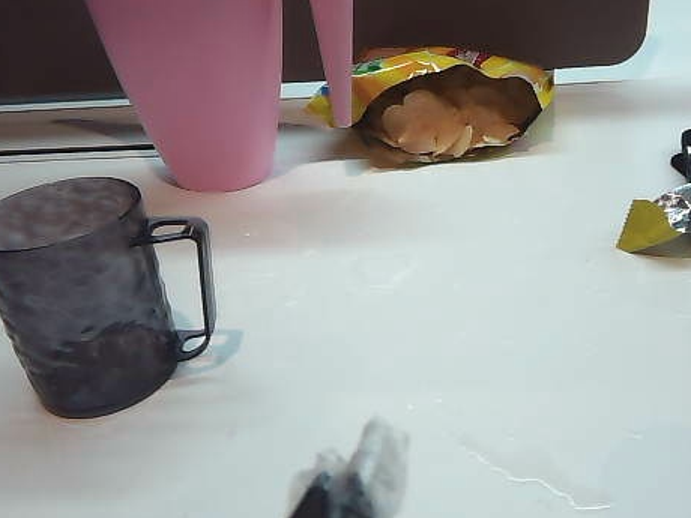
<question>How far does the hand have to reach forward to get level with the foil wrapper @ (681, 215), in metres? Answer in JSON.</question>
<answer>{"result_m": 0.308}</answer>
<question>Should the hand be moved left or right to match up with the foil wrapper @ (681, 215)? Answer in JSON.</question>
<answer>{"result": "right"}</answer>
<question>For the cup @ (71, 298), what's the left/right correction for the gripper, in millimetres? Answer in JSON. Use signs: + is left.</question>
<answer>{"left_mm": 143}</answer>
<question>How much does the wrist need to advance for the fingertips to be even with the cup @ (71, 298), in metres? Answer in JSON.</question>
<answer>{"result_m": 0.178}</answer>
